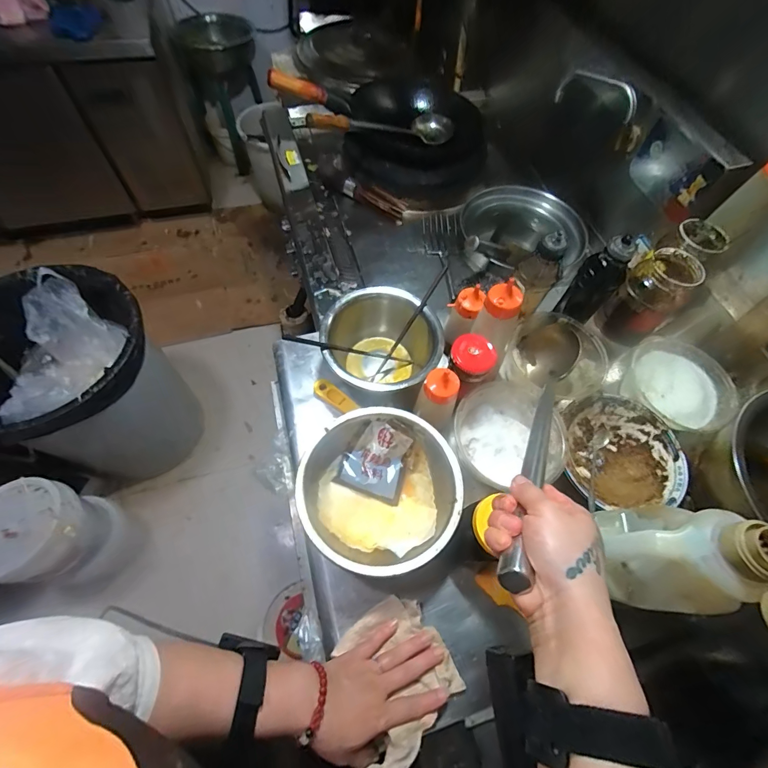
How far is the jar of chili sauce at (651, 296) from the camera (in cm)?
68.7
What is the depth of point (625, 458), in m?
0.558
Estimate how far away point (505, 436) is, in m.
0.542
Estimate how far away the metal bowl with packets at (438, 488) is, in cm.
52.9
